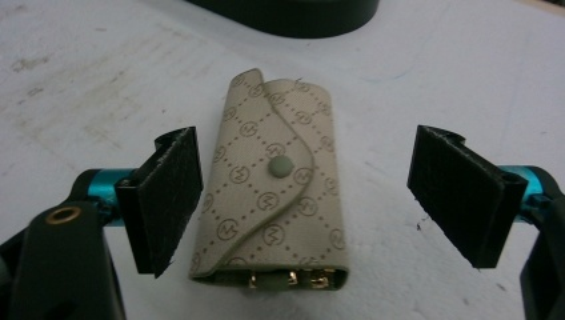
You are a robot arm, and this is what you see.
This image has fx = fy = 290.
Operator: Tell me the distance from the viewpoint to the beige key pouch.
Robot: Approximately 11.8 centimeters.
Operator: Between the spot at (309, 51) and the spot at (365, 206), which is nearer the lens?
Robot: The spot at (365, 206).
